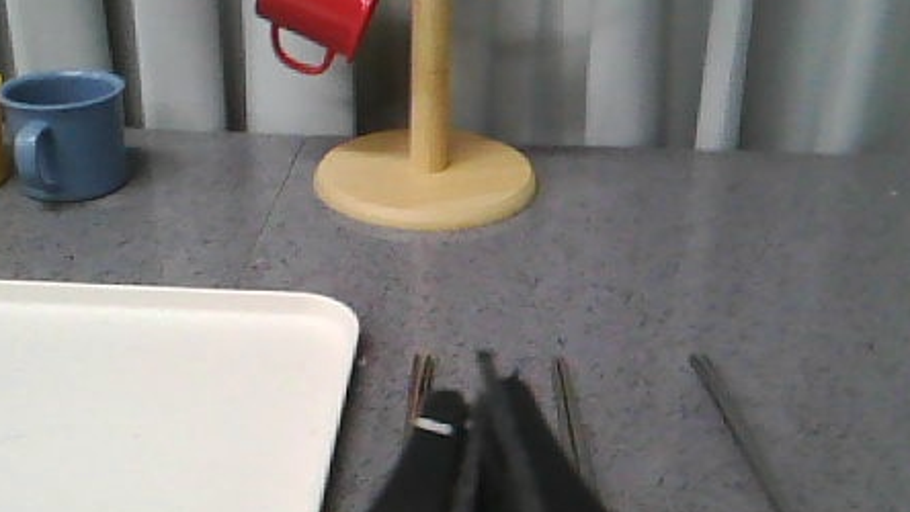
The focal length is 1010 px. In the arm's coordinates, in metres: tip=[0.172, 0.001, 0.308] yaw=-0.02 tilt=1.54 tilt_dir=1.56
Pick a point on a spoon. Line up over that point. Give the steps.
Spoon: pixel (786, 506)
Going straight down, the gripper lands: below the image
Error right in the image ≈ 0.118 m
Error up in the image ≈ 0.232 m
Image right, in the arm's axes = (cos(yaw), sin(yaw)) = (cos(-0.02), sin(-0.02)) = (1.000, -0.020)
Image up, in the arm's axes = (-sin(yaw), cos(yaw)) = (0.020, 1.000)
Move = error right × image right + error up × image up = 0.118 × (1.000, -0.020) + 0.232 × (0.020, 1.000) = (0.123, 0.230) m
Goal = tip + move = (0.172, 0.001) + (0.123, 0.230) = (0.295, 0.231) m
Length of the move = √(0.123² + 0.230²) = 0.261 m
Lined up to begin with (within 0.02 m)? 0.261 ≥ 0.02, so no
